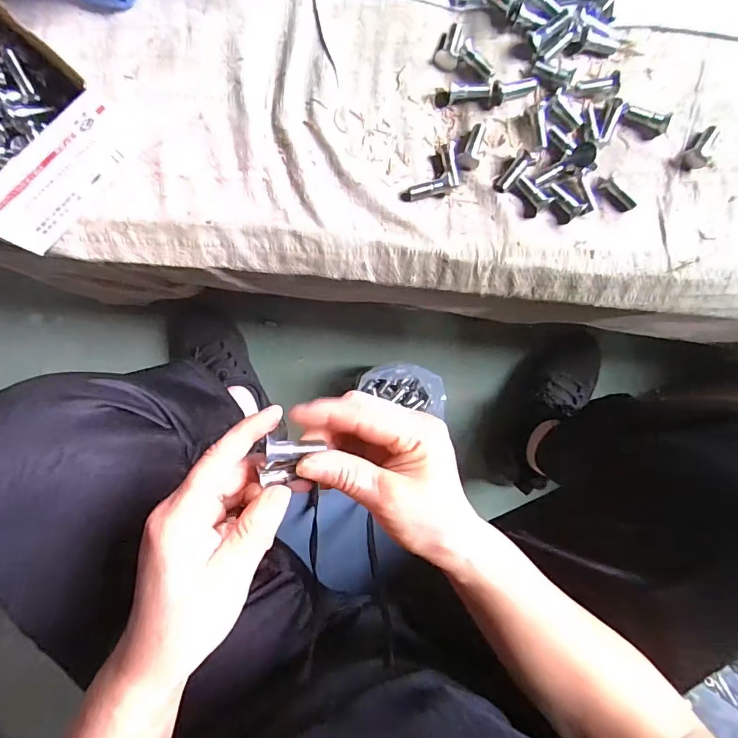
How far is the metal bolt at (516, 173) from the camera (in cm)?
39.3
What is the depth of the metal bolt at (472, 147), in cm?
39.4
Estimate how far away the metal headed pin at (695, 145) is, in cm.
39.4
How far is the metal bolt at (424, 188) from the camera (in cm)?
39.5
